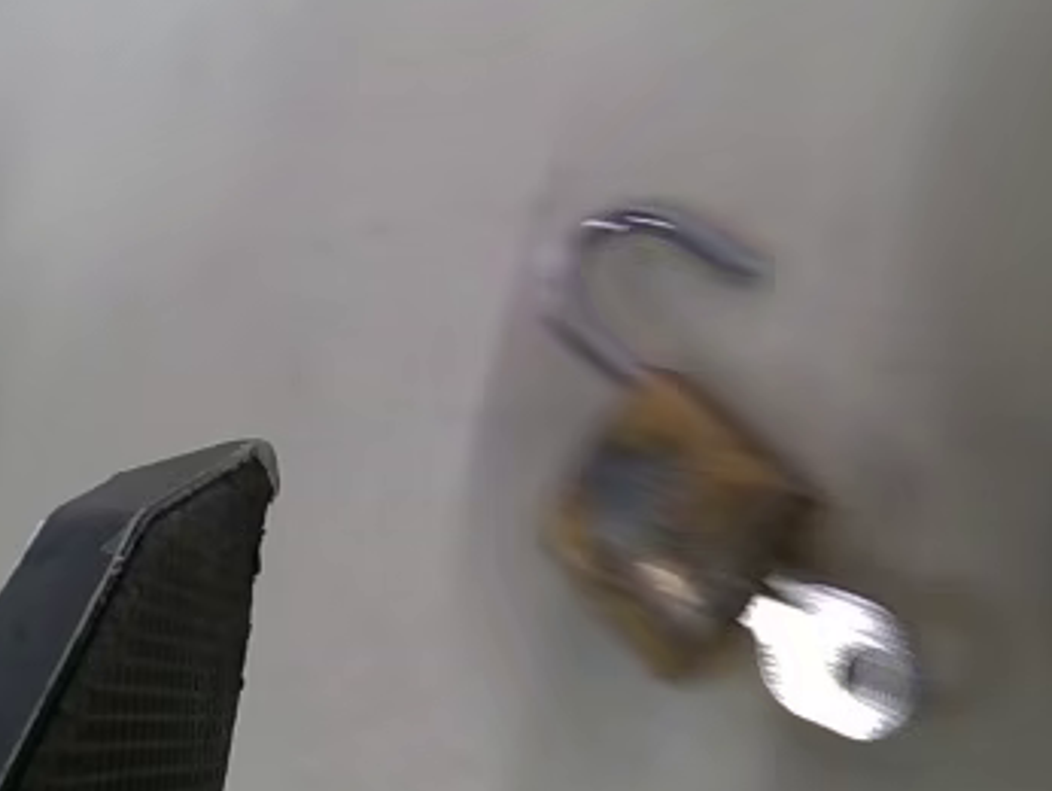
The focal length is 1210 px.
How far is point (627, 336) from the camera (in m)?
0.122
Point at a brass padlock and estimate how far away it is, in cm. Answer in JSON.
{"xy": [682, 515], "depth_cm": 10.8}
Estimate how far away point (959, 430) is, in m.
0.100
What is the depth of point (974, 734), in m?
0.093
